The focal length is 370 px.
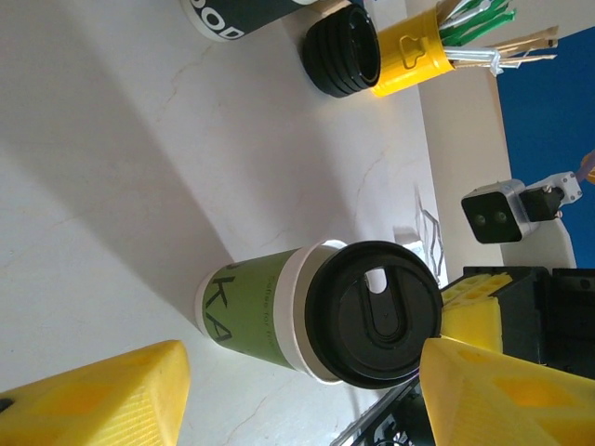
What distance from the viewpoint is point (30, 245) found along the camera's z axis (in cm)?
20.1

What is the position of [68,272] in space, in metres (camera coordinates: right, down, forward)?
(-0.135, 0.030, 0.213)

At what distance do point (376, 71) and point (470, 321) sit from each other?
320 millimetres

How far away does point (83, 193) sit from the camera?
22.5 cm

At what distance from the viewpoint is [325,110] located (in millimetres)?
445

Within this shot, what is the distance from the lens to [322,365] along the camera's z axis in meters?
0.206

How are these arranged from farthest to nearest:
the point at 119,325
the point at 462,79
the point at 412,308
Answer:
the point at 462,79 > the point at 119,325 > the point at 412,308

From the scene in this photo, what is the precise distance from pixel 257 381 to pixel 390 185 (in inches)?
14.17

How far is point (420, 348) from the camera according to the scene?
8.21 inches

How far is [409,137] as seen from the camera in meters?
0.644

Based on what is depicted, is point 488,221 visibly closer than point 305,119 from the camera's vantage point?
Yes

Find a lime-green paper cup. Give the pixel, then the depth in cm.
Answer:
(253, 311), 22.0 cm

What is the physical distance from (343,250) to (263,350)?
80 mm

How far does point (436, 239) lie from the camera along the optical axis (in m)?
0.663

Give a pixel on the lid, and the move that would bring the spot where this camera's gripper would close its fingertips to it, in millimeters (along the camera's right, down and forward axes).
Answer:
(372, 311), offset (39, 14, 106)

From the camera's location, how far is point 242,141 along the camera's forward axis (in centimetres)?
33.3

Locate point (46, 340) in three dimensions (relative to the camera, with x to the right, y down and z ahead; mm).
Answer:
(-139, 66, 201)

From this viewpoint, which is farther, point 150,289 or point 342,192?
point 342,192
